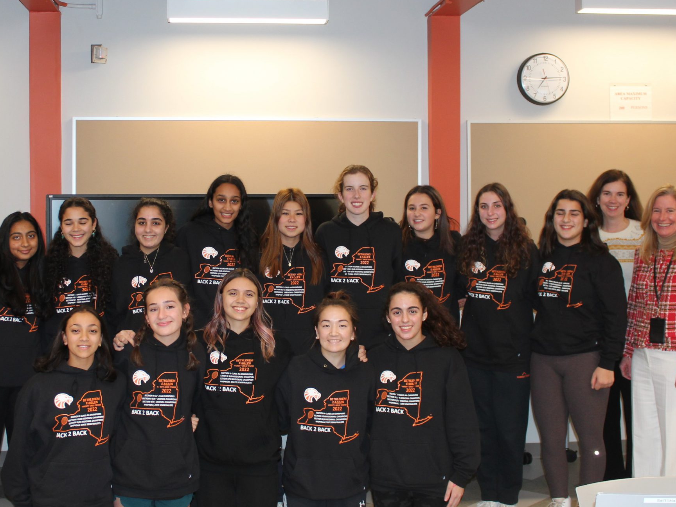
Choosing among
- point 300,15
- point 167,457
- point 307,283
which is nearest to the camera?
point 167,457

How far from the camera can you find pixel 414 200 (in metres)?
3.51

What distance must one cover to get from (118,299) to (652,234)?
2.60 m

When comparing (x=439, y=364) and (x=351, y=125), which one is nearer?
(x=439, y=364)

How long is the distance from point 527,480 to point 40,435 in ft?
9.50

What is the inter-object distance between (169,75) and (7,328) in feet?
6.79

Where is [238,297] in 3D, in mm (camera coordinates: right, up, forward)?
(-416, -181, 2861)

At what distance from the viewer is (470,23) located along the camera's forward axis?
4616 millimetres

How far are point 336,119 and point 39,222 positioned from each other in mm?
2014

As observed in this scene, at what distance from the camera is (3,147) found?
13.9 ft

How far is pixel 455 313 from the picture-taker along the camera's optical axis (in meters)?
3.57

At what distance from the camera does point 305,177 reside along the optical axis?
4457 millimetres

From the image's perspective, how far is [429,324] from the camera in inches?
121

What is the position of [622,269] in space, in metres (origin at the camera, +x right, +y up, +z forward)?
(1.50, -0.08, 3.78)

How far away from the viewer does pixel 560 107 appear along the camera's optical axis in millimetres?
4710

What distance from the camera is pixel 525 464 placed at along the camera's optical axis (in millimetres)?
4400

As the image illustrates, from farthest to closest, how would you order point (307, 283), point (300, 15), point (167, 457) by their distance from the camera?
point (300, 15) > point (307, 283) > point (167, 457)

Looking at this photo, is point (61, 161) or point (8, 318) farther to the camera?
point (61, 161)

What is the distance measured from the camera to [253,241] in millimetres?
3496

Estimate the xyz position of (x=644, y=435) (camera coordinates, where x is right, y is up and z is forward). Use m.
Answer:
(1.46, -0.86, 3.47)

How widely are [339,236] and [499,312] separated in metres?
0.86

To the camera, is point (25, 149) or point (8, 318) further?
point (25, 149)

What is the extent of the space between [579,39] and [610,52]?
0.77 ft
